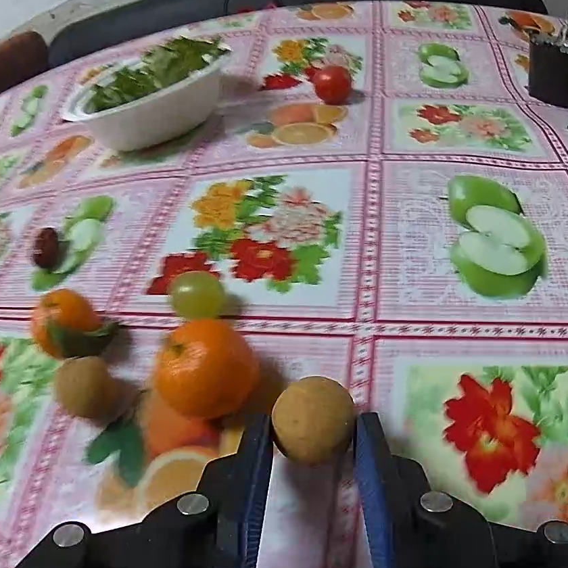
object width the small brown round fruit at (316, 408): 2.3 cm
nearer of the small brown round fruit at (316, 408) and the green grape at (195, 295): The small brown round fruit
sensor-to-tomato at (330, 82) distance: 29.2 cm
